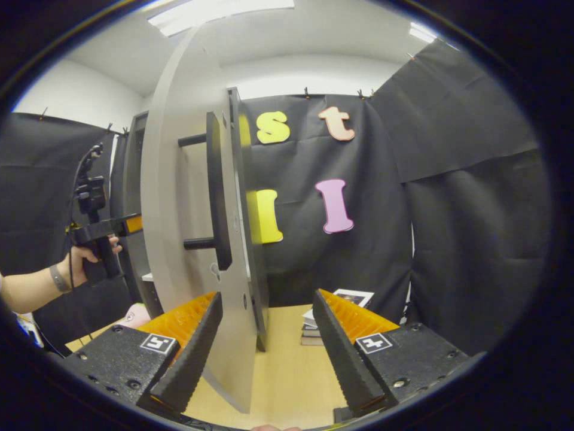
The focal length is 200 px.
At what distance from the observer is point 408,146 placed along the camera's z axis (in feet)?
2.47

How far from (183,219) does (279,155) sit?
85.8 cm

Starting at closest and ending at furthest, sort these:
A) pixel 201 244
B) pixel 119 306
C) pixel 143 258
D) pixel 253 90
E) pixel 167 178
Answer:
pixel 167 178 < pixel 201 244 < pixel 143 258 < pixel 119 306 < pixel 253 90

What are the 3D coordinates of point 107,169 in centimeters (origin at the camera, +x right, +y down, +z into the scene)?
(-108.4, -33.8, 74.7)

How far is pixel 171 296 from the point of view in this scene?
0.339ft

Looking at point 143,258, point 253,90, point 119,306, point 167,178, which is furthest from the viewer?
point 253,90

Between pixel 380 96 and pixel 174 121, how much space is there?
1.20m

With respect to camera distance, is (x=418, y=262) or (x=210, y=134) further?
(x=418, y=262)

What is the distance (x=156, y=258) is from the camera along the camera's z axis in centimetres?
10.2

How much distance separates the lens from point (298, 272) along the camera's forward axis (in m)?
0.87

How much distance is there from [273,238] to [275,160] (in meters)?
0.43

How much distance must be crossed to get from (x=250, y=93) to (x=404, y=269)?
5.075ft

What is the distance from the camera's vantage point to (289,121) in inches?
37.06

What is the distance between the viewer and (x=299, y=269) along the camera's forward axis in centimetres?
87.0

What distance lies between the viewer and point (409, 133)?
2.358 feet

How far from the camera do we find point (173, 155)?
12.4cm

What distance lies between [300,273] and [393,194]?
64.4cm

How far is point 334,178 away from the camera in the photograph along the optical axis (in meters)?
0.89

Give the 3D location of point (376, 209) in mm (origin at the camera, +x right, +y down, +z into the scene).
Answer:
(443, -33, 863)

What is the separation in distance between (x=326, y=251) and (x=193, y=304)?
0.81 meters

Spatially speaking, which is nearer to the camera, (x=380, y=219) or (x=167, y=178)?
(x=167, y=178)

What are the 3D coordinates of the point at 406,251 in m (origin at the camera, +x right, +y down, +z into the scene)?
(0.625, 0.200, 0.835)

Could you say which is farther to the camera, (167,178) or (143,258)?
(143,258)
